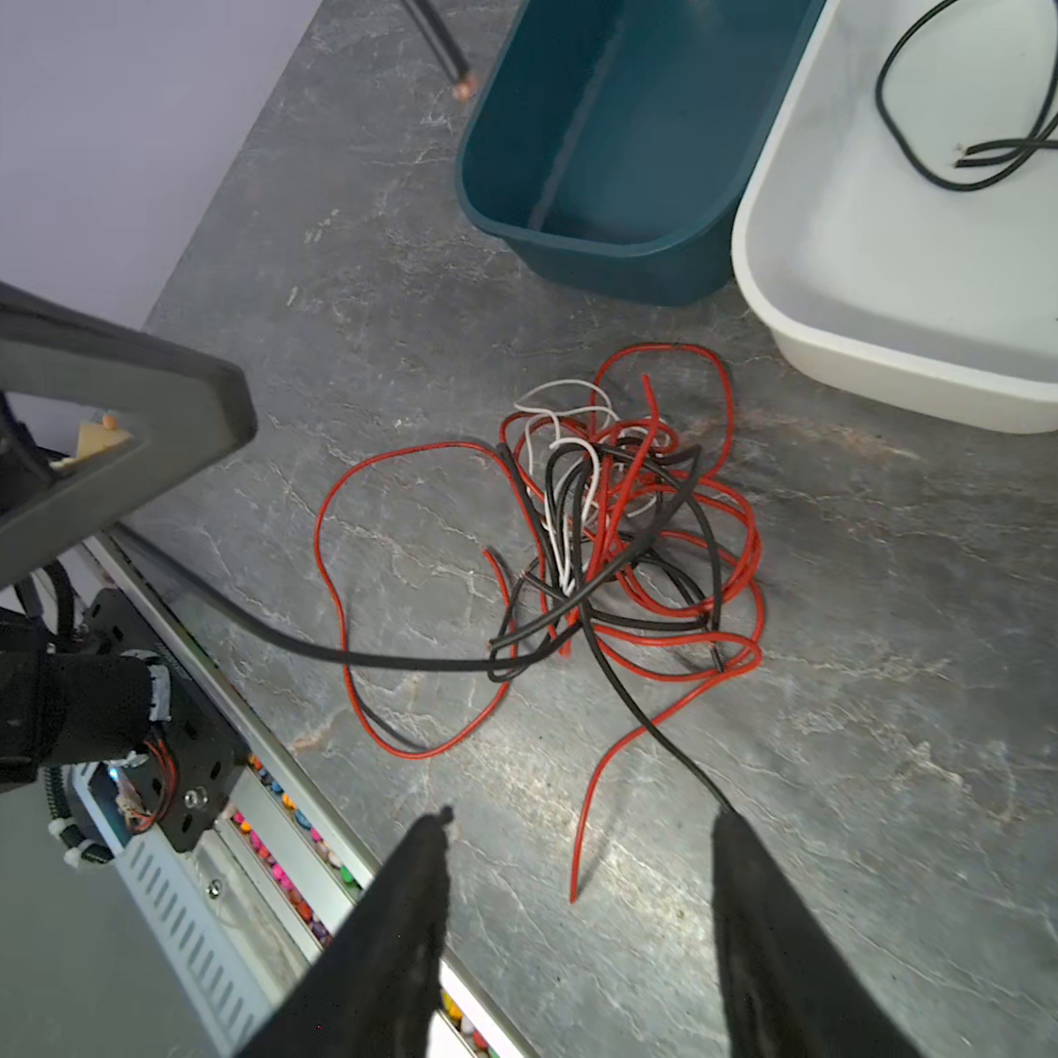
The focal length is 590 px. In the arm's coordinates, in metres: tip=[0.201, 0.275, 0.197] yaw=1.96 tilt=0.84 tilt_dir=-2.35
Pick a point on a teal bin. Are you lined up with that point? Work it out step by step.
Teal bin: pixel (630, 100)
Where the gripper would land, going straight down: (742, 749)
Gap right in the picture ≈ -0.034 m
Gap up in the picture ≈ 0.346 m
Picture right, in the arm's axes = (cos(yaw), sin(yaw)) = (cos(1.96), sin(1.96)) = (-0.379, 0.925)
Picture up, in the arm's axes = (-sin(yaw), cos(yaw)) = (-0.925, -0.379)
Move = gap right * picture right + gap up * picture up = -0.034 * (-0.379, 0.925) + 0.346 * (-0.925, -0.379) = (-0.307, -0.163) m
Target = tip + move = (0.201, 0.275) + (-0.307, -0.163) = (-0.106, 0.112) m
Distance to move = sqrt((-0.307)^2 + (-0.163)^2) = 0.348 m
Lined up (within 0.02 m)? 0.348 >= 0.02, so no
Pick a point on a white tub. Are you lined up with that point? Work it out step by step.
White tub: pixel (1006, 306)
Where the gripper would land, going straight down: (742, 749)
Gap right in the picture ≈ 0.127 m
Gap up in the picture ≈ 0.170 m
Picture right, in the arm's axes = (cos(yaw), sin(yaw)) = (cos(1.96), sin(1.96)) = (-0.379, 0.925)
Picture up, in the arm's axes = (-sin(yaw), cos(yaw)) = (-0.925, -0.379)
Move = gap right * picture right + gap up * picture up = 0.127 * (-0.379, 0.925) + 0.170 * (-0.925, -0.379) = (-0.205, 0.053) m
Target = tip + move = (0.201, 0.275) + (-0.205, 0.053) = (-0.004, 0.328) m
Distance to move = sqrt((-0.205)^2 + 0.053^2) = 0.212 m
Lined up (within 0.02 m)? 0.212 >= 0.02, so no
